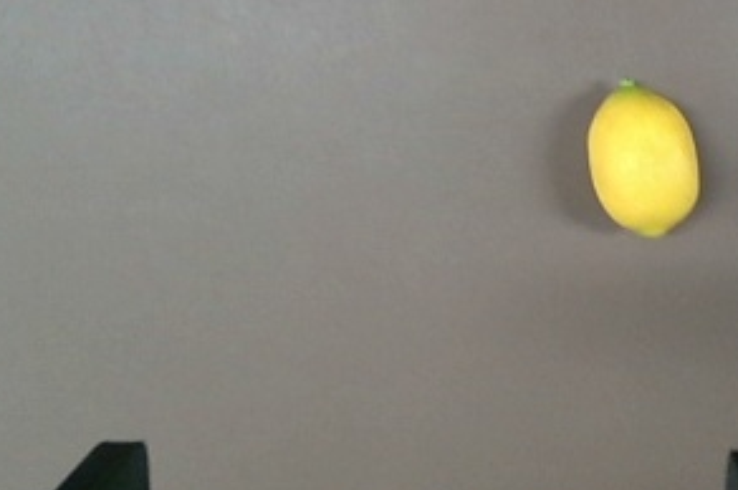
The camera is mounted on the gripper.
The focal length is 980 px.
**Estimate the actual length of the lemon.
[A] 6.1 inches
[B] 1.9 inches
[C] 3.4 inches
[D] 1.0 inches**
C

**Depth of the lemon from the viewer?
[A] 10.0 inches
[B] 104.4 inches
[C] 47.8 inches
[D] 21.9 inches**
D

**how wide is the lemon, more than 1 inch?
[A] Yes
[B] No**
A

